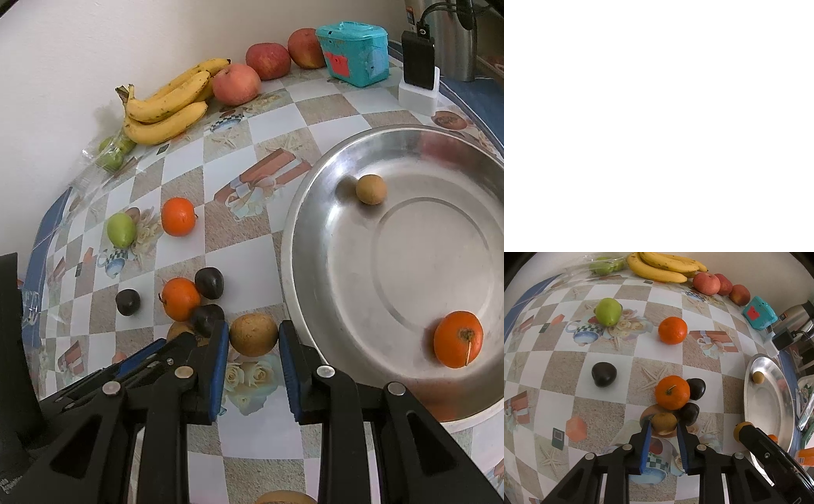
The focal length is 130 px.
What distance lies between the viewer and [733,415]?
15.8 cm

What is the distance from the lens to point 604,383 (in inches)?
4.86

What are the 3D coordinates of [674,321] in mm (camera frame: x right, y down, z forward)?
(20, -74, 149)

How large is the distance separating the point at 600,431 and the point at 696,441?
10.1 cm

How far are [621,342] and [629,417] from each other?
101 mm

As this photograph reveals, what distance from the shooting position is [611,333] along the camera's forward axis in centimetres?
16.6

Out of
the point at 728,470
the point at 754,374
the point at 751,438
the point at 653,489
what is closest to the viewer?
the point at 728,470

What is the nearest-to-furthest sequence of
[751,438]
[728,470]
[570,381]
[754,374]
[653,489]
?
[728,470], [751,438], [653,489], [570,381], [754,374]

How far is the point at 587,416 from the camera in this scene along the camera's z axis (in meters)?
0.12

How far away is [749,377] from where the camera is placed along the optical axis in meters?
0.19

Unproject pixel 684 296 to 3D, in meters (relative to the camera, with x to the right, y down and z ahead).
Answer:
(0.054, -0.185, 0.233)

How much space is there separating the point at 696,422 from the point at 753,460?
10.6cm

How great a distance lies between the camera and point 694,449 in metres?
0.07

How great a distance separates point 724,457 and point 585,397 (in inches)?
5.90

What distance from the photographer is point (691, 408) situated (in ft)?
0.41

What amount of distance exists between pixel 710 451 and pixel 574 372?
17.1cm

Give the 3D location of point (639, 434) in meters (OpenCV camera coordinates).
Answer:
(-0.016, 0.046, 0.093)

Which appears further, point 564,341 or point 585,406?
point 564,341

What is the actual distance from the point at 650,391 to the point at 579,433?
99 millimetres

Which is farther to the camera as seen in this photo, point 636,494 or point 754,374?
point 754,374

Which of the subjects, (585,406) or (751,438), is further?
(585,406)

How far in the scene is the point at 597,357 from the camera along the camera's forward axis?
0.491ft

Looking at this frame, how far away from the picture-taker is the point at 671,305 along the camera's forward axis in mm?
209
